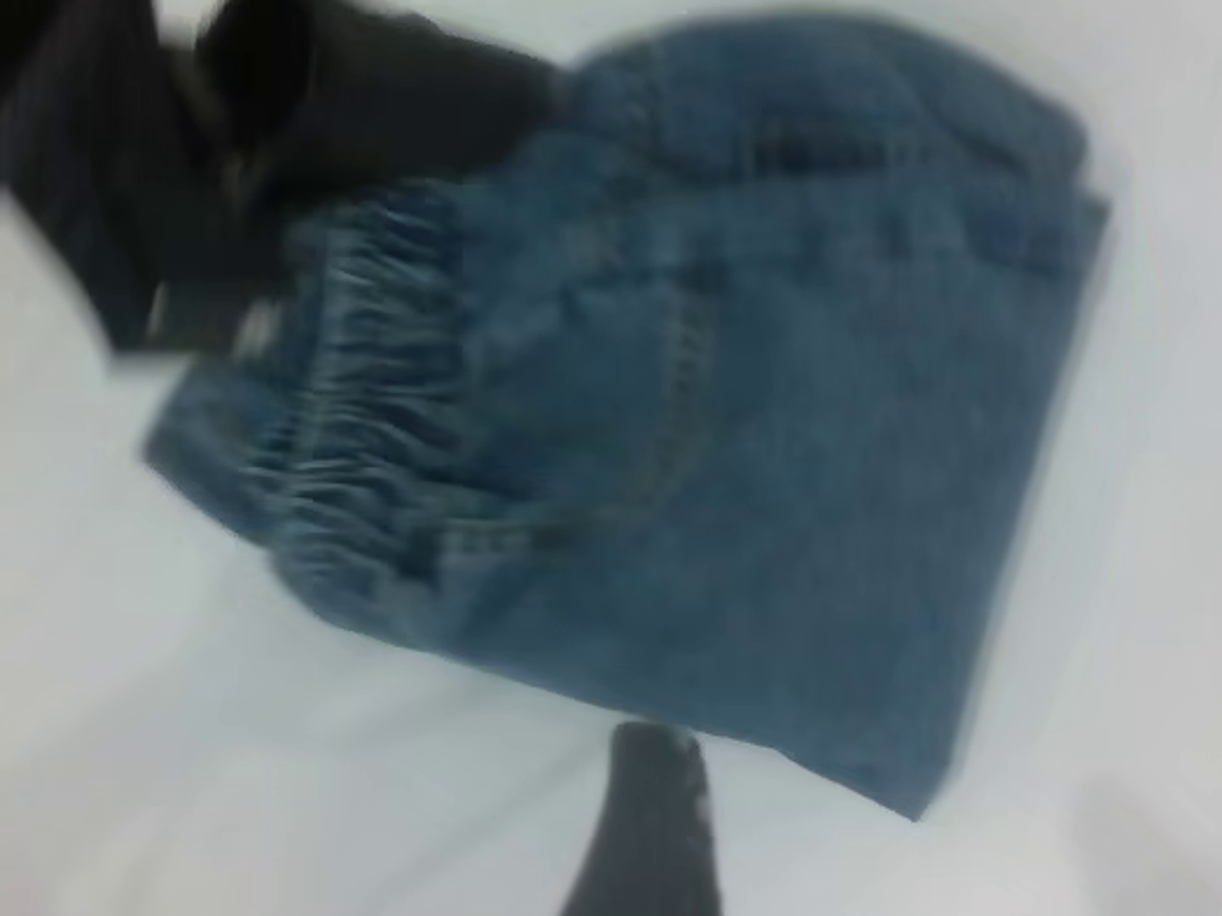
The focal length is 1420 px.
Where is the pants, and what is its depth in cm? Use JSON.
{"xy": [772, 403], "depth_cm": 39.2}
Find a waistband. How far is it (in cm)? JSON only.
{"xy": [363, 391], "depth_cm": 44.7}
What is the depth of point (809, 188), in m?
0.403
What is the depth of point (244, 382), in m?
0.483
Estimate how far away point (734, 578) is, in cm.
39.4
